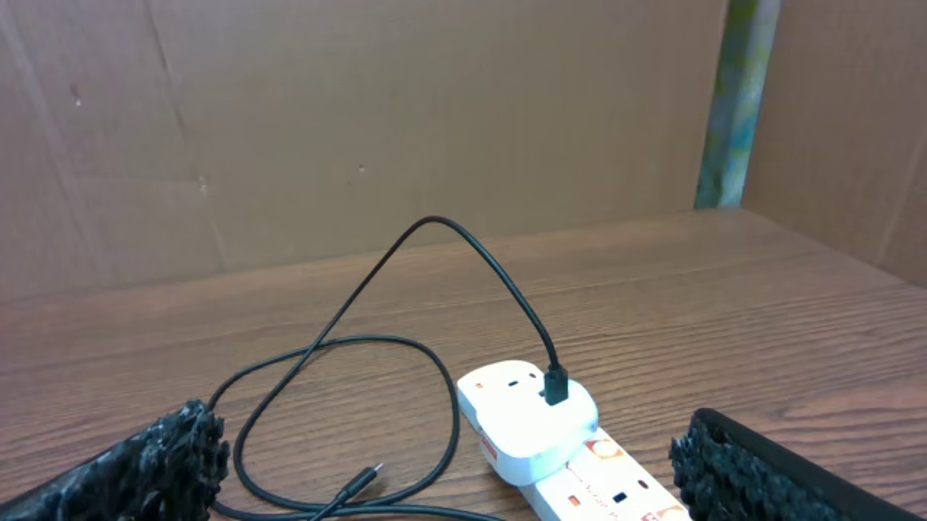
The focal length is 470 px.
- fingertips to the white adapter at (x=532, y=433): 18.4 cm
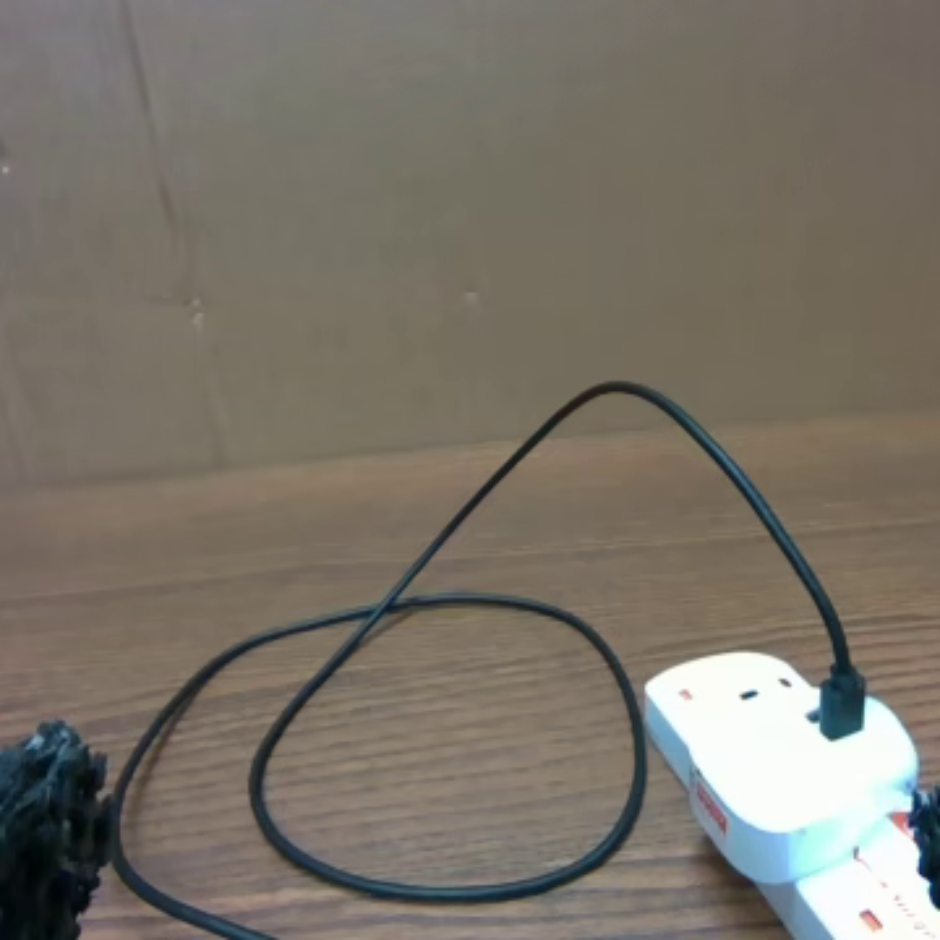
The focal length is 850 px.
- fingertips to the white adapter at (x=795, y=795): 19.4 cm
